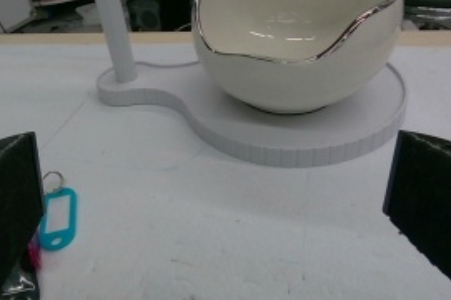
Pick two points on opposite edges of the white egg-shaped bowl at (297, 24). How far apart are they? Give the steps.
Physical size ≈ 12.4 cm
Opposite edges: (192, 22), (400, 22)
Apparent size = 400 - 192 = 208 px
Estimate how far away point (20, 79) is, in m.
0.404
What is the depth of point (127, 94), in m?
0.318
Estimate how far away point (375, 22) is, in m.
0.196
